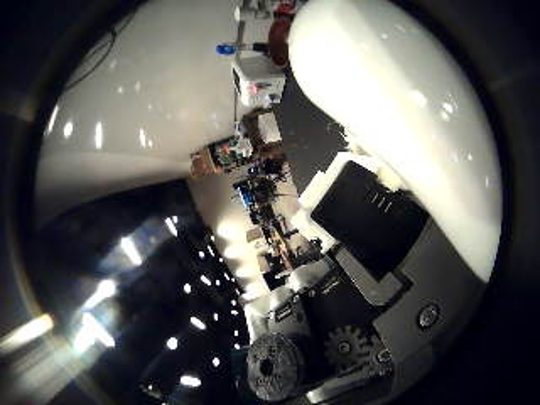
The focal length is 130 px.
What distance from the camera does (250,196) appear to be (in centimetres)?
540.8

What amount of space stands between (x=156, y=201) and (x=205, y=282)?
3.535 m

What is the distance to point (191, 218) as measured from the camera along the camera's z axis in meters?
5.289

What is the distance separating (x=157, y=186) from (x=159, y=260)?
262.7 centimetres

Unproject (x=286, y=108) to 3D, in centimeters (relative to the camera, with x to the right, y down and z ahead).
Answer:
(8.4, -44.2, 52.9)

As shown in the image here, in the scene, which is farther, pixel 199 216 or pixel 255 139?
pixel 199 216

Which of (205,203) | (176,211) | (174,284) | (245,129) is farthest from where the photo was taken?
(205,203)

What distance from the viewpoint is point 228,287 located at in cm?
561.5

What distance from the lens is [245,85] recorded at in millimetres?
399

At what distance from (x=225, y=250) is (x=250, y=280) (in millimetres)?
2377

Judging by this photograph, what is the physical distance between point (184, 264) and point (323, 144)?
16.905 ft

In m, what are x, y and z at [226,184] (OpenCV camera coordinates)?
(-1.991, -0.753, 5.941)

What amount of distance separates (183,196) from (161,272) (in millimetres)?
3582

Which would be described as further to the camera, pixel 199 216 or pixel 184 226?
pixel 199 216

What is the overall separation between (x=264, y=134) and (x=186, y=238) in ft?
16.433

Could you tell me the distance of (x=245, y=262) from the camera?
6.561 meters

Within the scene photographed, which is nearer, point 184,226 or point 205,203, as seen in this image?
point 184,226

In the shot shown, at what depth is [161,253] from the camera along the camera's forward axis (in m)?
2.862

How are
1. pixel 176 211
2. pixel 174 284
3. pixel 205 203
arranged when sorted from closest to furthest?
pixel 174 284 < pixel 176 211 < pixel 205 203

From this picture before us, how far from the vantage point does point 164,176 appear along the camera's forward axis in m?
3.485

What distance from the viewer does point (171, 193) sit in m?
4.429

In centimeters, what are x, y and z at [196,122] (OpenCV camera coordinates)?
(-78.3, -85.3, 113.6)

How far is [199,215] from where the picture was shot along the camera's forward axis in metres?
6.057
